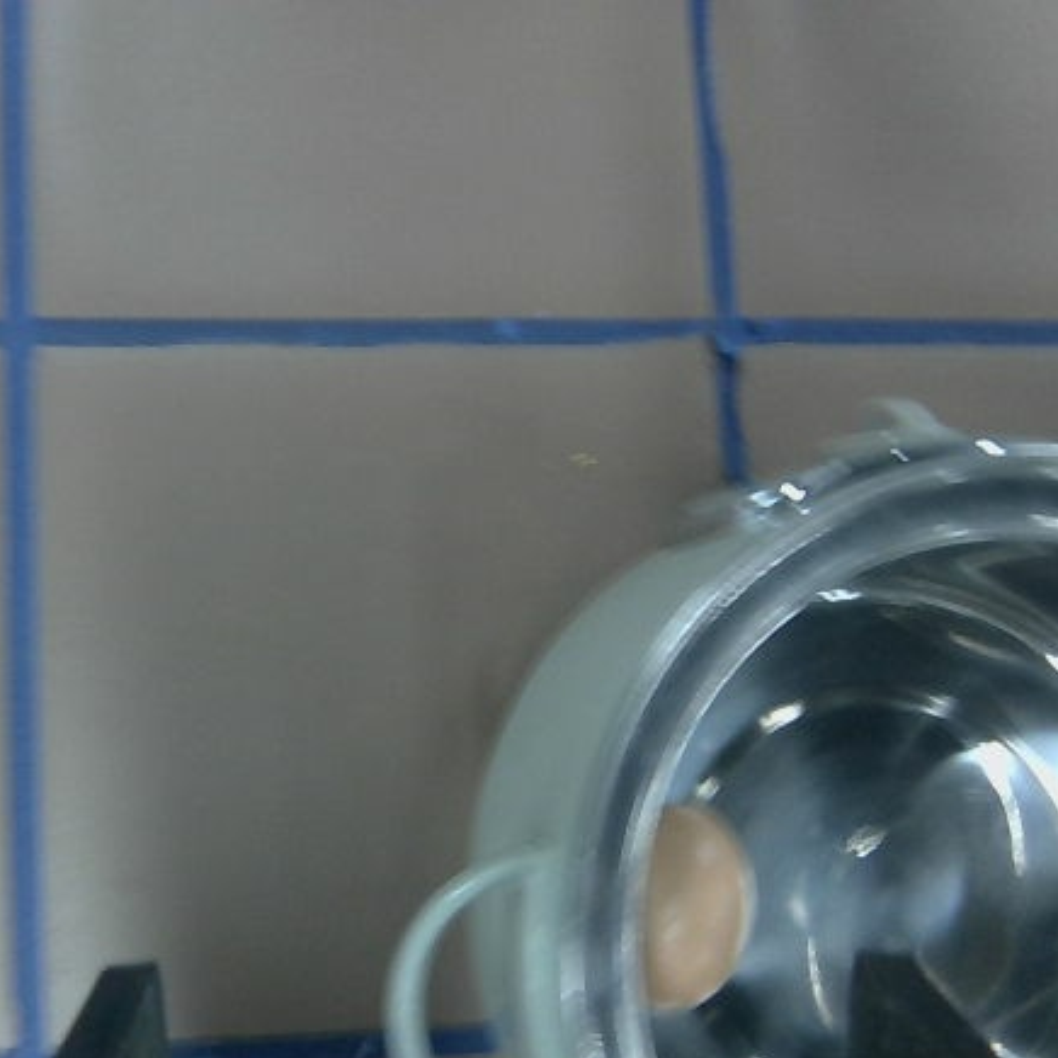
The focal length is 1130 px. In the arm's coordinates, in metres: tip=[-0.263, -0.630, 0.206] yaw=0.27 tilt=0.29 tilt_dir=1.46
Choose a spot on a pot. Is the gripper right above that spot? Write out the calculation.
Pot: at (899, 673)
Going straight down, the gripper lands at: (426, 908)
Offset right in the image ≈ 0.157 m
Offset up in the image ≈ 0.056 m
Image right, in the arm's axes = (cos(yaw), sin(yaw)) = (cos(0.27), sin(0.27)) = (0.964, 0.267)
Image up, in the arm's axes = (-sin(yaw), cos(yaw)) = (-0.267, 0.964)
Move = offset right × image right + offset up × image up = 0.157 × (0.964, 0.267) + 0.056 × (-0.267, 0.964) = (0.136, 0.096) m
Target = tip + move = (-0.263, -0.630) + (0.136, 0.096) = (-0.127, -0.534) m
Distance to move = √(0.136² + 0.096²) = 0.166 m
Lined up (within 0.02 m)? 0.166 ≥ 0.02, so no
